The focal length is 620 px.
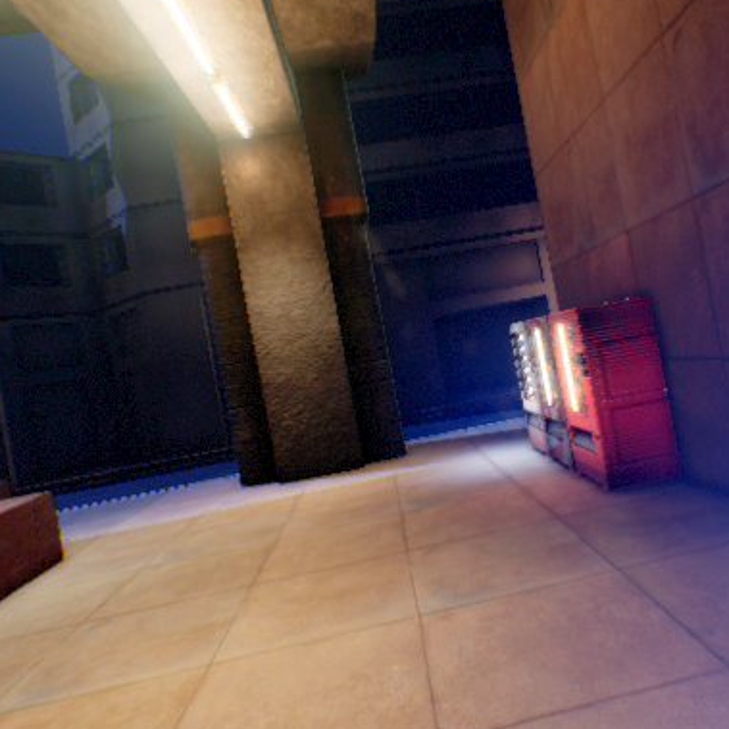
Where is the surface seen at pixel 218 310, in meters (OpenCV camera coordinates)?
(-2.58, -1.01, 11.61)

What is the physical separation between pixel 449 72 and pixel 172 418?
631 inches

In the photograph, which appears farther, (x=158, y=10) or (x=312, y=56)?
(x=312, y=56)

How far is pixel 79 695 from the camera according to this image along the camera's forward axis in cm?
456

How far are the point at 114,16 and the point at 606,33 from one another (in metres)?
6.19

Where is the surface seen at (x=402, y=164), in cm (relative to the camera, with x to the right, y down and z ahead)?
(150, -737, 2231)

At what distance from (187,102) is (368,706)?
35.6ft

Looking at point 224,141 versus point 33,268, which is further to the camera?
point 33,268

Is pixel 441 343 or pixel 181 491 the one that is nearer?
pixel 181 491

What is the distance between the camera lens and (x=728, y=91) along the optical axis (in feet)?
14.5

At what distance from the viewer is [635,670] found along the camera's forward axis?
3.19 metres

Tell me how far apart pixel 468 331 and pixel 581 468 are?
18629 millimetres

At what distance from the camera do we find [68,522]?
468 inches

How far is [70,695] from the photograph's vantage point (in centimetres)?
460

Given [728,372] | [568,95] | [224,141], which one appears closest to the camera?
[728,372]

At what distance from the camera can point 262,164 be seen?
1114cm

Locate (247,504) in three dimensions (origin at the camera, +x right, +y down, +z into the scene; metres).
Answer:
(-1.75, 2.16, 10.00)

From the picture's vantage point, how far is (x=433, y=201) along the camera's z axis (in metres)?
23.0

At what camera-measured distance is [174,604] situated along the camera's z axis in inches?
236

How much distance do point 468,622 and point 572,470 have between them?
4.05 meters

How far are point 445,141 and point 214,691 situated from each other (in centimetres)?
2125

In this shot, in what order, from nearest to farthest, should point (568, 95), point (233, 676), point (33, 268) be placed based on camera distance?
point (233, 676) → point (568, 95) → point (33, 268)

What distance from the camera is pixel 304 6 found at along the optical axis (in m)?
8.45
